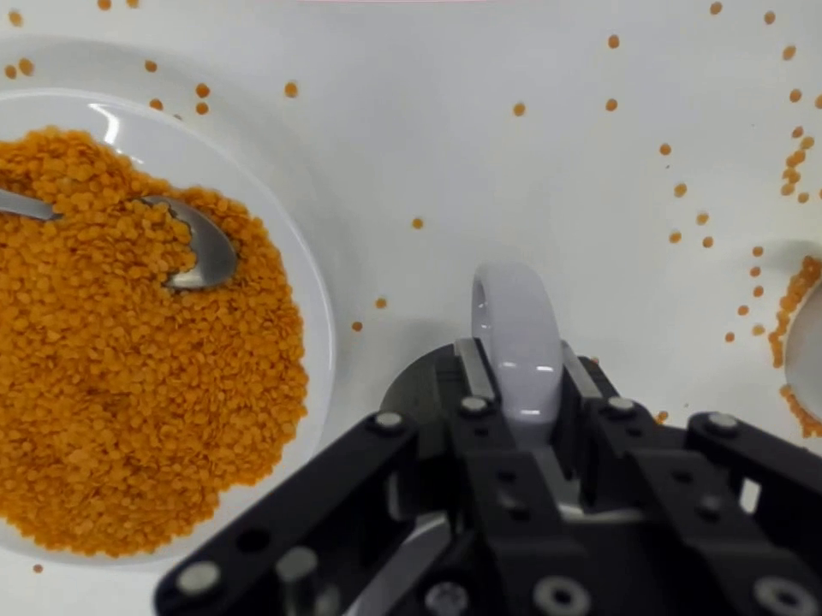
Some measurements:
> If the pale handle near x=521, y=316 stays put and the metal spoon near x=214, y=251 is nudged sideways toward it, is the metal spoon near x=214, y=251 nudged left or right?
Right
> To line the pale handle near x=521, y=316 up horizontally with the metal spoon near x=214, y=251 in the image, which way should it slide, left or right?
Left
